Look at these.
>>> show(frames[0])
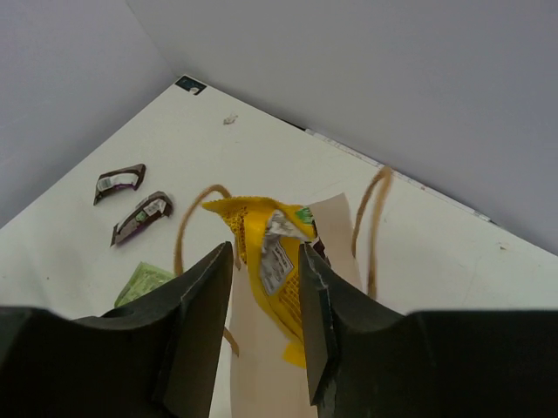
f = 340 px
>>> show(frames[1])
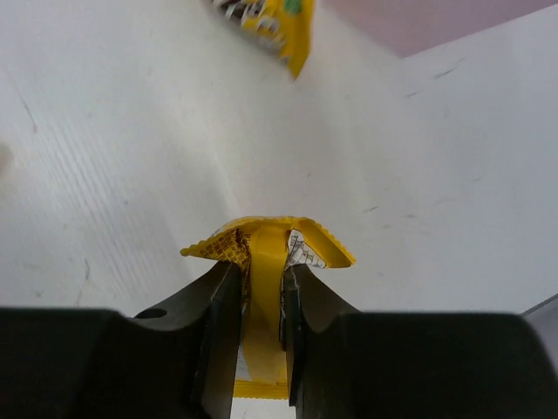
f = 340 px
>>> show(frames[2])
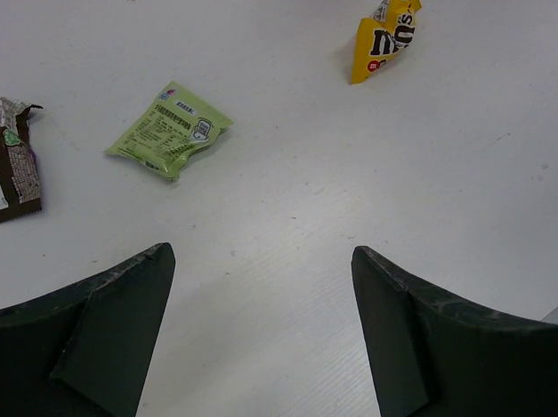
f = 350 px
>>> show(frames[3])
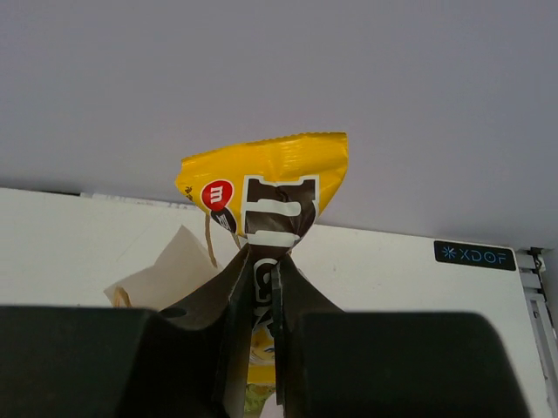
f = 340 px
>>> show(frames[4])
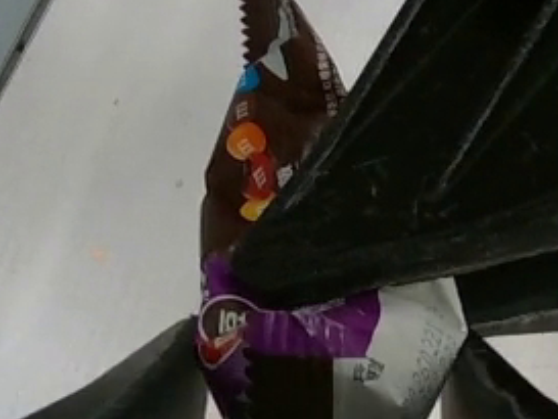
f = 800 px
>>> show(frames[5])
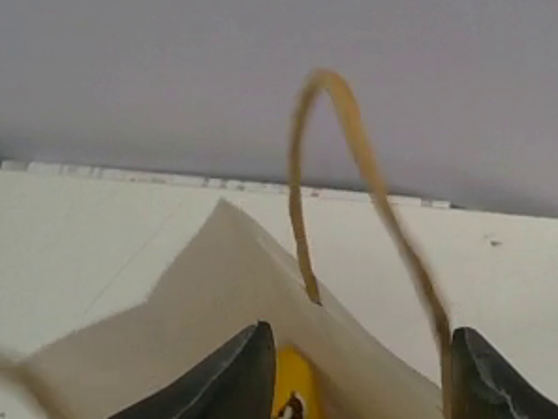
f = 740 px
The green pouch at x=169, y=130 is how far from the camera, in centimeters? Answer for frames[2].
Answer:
35.3 cm.
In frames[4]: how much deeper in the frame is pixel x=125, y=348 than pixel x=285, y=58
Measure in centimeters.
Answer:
12.4 cm.
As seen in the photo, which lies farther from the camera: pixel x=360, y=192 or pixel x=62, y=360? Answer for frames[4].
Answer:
Pixel x=62, y=360.
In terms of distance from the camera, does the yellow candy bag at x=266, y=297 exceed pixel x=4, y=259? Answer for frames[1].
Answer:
No.
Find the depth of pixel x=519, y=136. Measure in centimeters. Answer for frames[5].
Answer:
39.8 cm.
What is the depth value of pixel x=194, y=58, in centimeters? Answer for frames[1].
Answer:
22.8 cm.
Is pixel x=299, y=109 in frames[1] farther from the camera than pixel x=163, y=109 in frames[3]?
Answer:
No.
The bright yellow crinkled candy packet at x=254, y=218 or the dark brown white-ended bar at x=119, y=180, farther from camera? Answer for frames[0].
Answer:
The dark brown white-ended bar.
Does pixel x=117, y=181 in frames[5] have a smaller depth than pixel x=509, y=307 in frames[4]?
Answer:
No.
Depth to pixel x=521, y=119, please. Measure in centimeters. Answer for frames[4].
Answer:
13.2 cm.
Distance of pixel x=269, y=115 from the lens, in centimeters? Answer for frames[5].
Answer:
44.6 cm.
